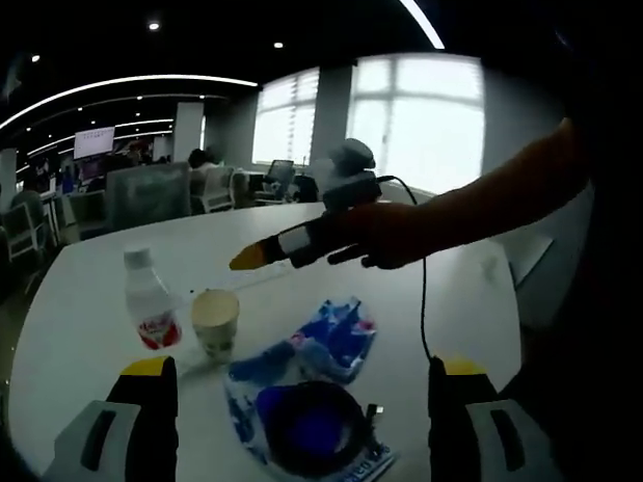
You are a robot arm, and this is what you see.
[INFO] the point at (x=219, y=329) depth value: 0.2m
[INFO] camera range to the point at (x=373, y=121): 2.4m
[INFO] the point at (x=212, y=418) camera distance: 0.2m
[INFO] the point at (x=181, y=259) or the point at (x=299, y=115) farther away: the point at (x=299, y=115)
